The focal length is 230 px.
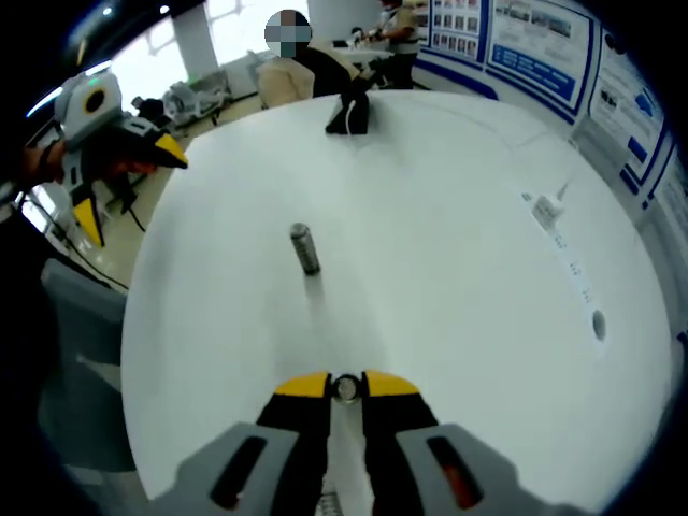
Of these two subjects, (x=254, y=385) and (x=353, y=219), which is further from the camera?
(x=353, y=219)

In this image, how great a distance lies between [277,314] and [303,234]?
75 mm

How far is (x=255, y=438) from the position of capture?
0.05 m

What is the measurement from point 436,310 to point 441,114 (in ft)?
1.46

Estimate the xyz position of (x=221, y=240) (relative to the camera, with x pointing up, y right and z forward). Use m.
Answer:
(0.030, -0.145, 0.230)

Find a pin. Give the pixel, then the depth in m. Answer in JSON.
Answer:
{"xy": [345, 387], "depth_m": 0.105}

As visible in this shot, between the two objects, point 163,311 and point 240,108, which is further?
point 240,108

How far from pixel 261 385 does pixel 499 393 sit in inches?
7.62

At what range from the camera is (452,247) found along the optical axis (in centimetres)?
20.6

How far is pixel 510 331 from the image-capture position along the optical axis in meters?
0.16

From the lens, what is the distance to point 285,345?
16.9 cm

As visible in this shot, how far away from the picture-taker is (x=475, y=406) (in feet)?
0.43

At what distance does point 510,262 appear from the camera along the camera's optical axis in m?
0.19

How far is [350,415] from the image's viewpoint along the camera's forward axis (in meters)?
0.14

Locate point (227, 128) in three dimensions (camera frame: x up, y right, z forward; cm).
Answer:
(34.3, -29.9, 42.5)

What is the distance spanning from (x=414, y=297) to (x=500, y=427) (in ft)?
0.47

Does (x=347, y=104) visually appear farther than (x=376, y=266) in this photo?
Yes

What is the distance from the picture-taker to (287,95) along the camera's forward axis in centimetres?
63.0
